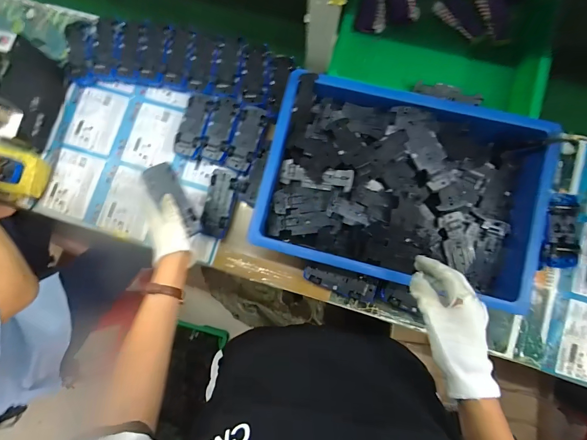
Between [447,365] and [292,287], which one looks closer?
[447,365]

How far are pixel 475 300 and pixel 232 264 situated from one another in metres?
0.411

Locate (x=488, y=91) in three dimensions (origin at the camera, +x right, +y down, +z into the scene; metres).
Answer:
(0.374, -0.248, 0.656)

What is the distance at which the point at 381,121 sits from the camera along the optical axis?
1.877 ft

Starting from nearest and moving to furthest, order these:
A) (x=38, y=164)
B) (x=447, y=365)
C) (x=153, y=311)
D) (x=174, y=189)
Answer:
1. (x=447, y=365)
2. (x=153, y=311)
3. (x=174, y=189)
4. (x=38, y=164)

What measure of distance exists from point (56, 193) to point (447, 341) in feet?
2.470

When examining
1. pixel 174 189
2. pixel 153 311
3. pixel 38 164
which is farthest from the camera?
pixel 38 164

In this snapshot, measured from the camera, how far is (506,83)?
0.650 m

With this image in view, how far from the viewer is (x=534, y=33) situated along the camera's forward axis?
68.3 cm

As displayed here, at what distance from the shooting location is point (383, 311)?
62.8 centimetres

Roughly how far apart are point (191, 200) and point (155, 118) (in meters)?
0.194

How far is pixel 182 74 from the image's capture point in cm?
65.7

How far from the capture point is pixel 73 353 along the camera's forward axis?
2.936ft

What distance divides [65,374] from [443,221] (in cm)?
102.2

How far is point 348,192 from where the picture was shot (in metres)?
0.565

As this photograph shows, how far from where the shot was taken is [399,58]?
682 millimetres

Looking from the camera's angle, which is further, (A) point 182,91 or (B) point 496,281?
(A) point 182,91

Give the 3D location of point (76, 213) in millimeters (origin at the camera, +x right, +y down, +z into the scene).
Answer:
(-452, -14, 657)

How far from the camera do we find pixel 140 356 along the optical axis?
41.4 cm

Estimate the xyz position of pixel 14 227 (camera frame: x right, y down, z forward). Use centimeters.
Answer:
(-81.2, 2.1, 90.9)

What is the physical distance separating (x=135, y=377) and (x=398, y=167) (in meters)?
0.495

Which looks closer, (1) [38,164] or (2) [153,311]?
(2) [153,311]

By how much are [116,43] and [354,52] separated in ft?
1.626
